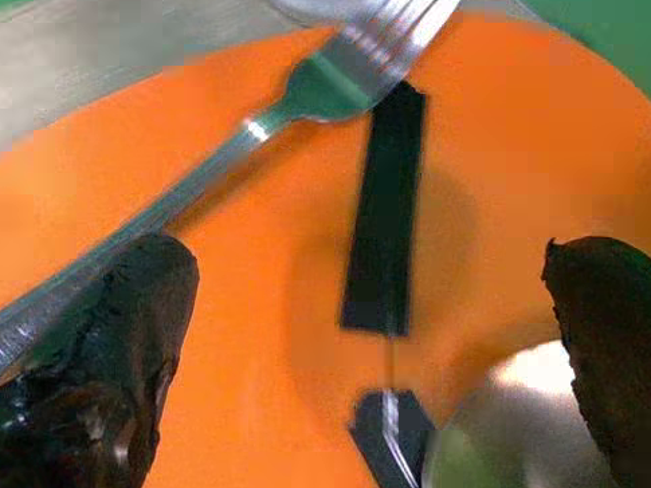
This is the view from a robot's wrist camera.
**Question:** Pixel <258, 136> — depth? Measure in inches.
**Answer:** About 7 inches.

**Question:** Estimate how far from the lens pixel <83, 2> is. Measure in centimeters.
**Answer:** About 28 centimeters.

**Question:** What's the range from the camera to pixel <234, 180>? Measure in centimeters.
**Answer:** Roughly 19 centimeters.

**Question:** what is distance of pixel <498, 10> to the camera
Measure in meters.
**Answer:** Approximately 0.24 meters.

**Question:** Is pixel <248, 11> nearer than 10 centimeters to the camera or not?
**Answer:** No

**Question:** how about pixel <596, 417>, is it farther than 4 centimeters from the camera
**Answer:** Yes

